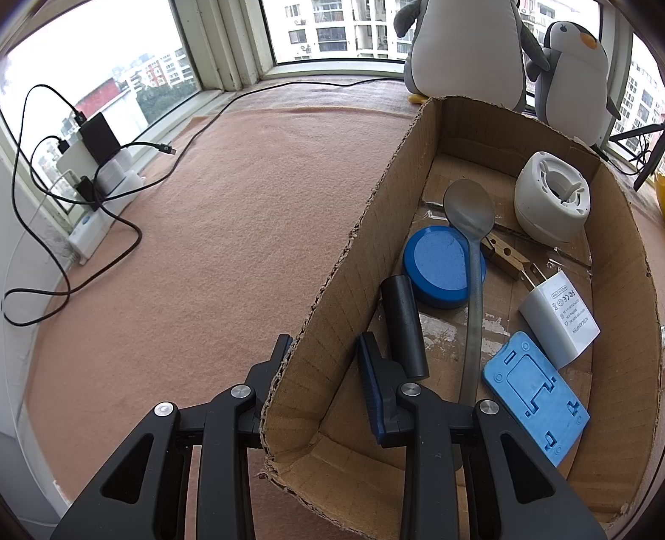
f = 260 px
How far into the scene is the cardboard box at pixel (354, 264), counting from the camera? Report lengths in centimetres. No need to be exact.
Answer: 10
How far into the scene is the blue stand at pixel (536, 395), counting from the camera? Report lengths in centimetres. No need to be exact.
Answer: 9
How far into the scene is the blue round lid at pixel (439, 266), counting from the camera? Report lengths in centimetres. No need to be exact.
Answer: 13
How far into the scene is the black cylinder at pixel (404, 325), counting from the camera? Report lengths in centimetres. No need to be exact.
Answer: 12
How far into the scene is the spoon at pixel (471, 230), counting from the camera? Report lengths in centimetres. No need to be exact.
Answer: 14
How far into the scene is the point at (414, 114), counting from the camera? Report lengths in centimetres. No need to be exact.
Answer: 28
